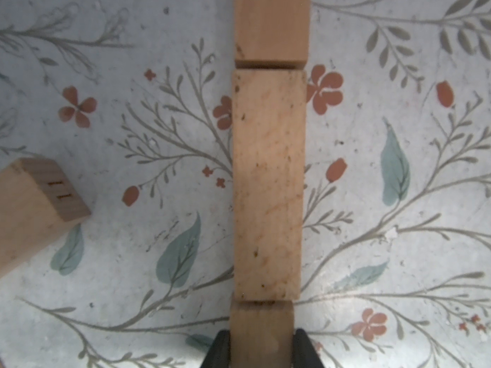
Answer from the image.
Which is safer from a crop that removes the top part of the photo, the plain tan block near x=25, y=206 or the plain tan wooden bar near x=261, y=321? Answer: the plain tan wooden bar
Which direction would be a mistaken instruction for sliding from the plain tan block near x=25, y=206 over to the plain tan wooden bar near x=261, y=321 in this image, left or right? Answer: left
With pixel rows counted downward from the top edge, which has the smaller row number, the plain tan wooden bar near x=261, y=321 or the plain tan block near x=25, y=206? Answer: the plain tan block
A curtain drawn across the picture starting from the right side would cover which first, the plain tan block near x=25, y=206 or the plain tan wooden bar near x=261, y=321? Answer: the plain tan wooden bar
